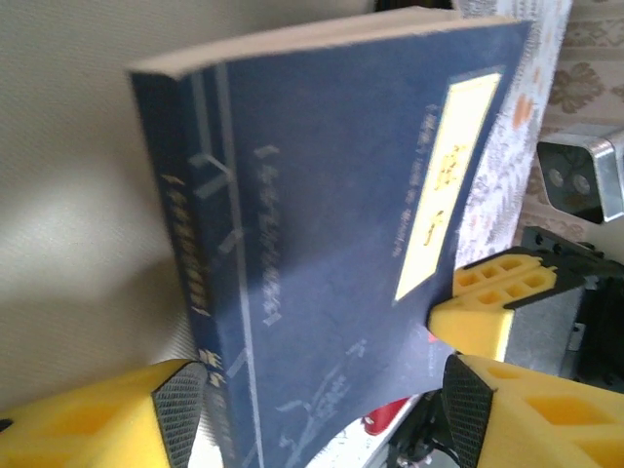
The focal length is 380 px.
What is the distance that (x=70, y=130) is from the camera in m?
0.08

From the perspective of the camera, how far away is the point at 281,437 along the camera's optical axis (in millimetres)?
137

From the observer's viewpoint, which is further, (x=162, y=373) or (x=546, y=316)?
(x=546, y=316)

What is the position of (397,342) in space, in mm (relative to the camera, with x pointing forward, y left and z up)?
(183, -39, -52)

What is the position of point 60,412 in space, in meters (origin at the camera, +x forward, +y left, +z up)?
(0.067, 0.045, -0.032)

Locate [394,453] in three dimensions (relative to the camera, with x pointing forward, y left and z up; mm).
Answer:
(407, -85, -237)

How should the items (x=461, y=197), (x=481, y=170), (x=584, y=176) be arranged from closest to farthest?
(x=461, y=197), (x=584, y=176), (x=481, y=170)

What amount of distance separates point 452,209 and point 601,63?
21.14 inches

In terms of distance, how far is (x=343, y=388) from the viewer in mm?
160

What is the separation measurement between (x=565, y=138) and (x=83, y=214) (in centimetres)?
20.5

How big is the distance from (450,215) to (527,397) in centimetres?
9.8

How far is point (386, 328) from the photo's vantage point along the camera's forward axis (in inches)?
6.45

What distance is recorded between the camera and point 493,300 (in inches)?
7.35

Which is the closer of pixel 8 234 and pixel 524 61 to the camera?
pixel 8 234

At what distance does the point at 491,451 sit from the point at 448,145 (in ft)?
0.30

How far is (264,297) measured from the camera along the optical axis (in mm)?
95

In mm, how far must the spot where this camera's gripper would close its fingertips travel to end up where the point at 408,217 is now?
63

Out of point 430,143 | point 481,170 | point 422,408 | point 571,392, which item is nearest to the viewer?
point 571,392

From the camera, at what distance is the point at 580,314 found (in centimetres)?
18.4

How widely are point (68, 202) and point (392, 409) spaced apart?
30.3 cm

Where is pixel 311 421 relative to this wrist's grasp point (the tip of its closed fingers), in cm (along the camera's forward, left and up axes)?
(5.9, 0.3, -4.1)

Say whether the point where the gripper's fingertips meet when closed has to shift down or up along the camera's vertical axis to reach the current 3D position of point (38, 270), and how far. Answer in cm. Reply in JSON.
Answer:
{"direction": "up", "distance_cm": 2.6}

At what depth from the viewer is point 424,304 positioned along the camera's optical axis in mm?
185

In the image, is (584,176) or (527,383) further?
(584,176)

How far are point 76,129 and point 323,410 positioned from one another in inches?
5.23

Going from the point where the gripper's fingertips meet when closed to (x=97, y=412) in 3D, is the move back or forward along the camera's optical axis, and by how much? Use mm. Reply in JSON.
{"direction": "back", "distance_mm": 25}

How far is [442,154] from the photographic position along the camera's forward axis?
127 mm
